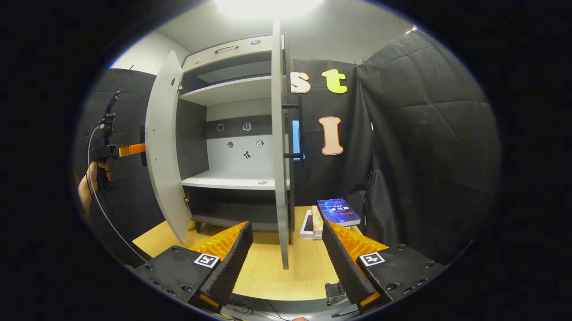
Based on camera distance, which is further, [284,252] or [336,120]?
[336,120]

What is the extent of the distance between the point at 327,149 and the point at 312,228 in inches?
25.33

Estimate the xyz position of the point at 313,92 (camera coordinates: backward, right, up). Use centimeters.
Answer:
(-97.1, 20.3, 62.0)

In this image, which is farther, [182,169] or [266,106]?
[266,106]

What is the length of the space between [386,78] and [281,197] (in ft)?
3.23

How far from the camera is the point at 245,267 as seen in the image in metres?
0.41

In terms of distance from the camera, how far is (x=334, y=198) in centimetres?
110.6

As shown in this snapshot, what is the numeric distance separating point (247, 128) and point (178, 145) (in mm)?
371

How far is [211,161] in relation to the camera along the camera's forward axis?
0.77 metres

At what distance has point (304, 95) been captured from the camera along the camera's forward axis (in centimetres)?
97.4

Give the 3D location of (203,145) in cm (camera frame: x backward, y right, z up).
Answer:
(-70.5, -46.8, 12.0)

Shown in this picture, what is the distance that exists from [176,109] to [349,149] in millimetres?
1132

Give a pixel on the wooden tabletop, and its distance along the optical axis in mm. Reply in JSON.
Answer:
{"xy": [268, 271], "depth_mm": 395}

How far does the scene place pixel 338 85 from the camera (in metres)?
0.95

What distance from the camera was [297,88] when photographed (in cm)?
95.9

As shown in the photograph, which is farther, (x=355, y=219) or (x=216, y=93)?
(x=355, y=219)

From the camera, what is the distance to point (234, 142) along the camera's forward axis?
742mm

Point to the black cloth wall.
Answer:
(424, 147)

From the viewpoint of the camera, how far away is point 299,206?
42.91 inches
